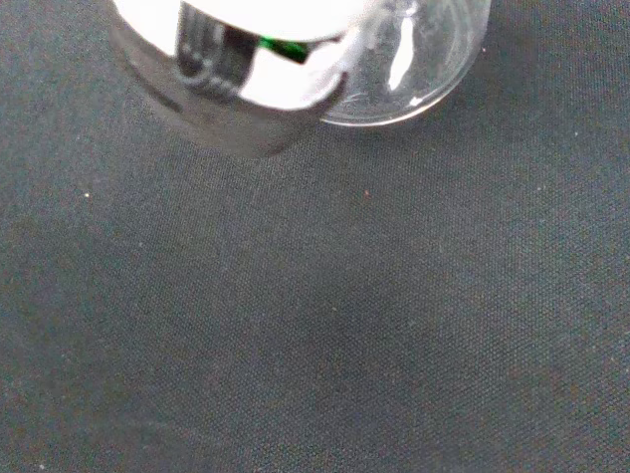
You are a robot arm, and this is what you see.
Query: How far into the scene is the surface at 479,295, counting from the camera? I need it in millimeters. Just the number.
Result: 141
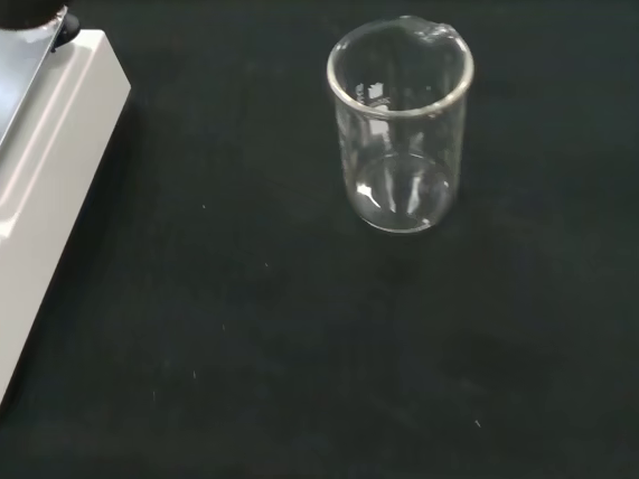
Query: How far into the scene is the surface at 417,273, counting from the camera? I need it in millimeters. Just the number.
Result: 365
